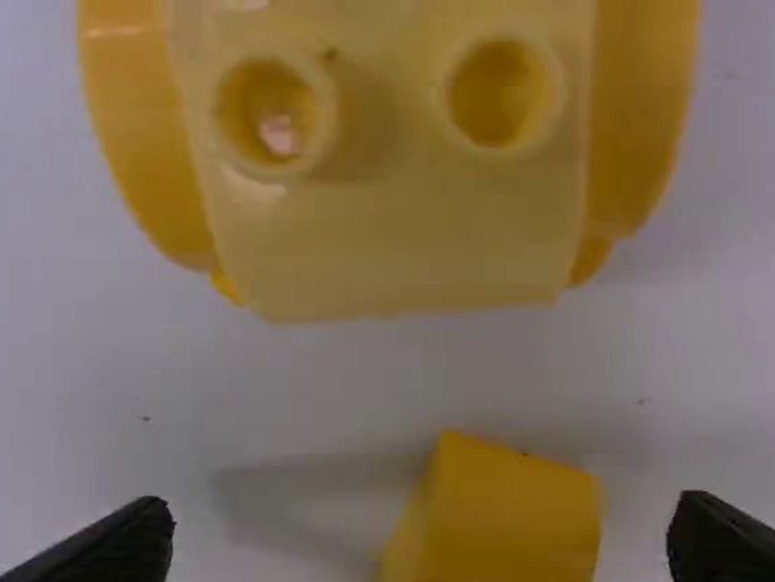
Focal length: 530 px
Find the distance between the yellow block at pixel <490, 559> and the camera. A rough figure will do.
Looks like 9 centimetres.
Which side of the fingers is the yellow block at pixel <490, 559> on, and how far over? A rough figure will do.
For the yellow block at pixel <490, 559>: 1 centimetre right.
